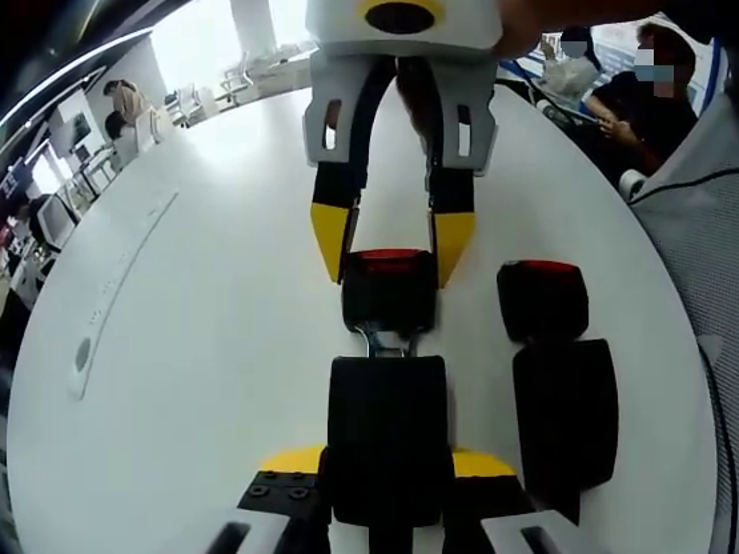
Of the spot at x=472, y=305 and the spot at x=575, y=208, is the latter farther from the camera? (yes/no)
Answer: yes
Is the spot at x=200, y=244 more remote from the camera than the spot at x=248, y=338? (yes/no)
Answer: yes
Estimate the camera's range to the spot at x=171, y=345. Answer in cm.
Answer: From the look of it, the spot at x=171, y=345 is 16 centimetres from the camera.
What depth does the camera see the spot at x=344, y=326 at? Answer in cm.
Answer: The depth of the spot at x=344, y=326 is 16 centimetres.
